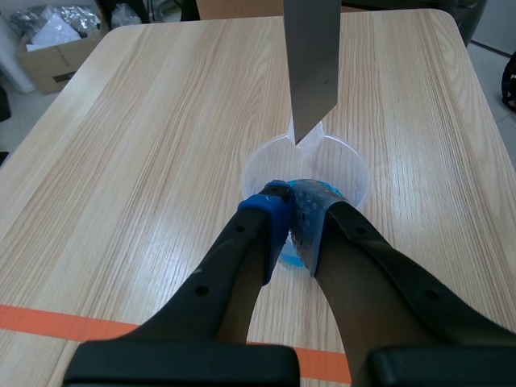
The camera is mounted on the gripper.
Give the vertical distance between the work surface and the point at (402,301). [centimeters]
20.2
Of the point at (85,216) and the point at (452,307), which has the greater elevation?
point at (452,307)
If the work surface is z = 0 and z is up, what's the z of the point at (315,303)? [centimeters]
0.0
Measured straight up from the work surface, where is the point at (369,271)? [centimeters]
19.4
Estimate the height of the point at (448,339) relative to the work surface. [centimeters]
20.8
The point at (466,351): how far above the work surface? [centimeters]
21.7
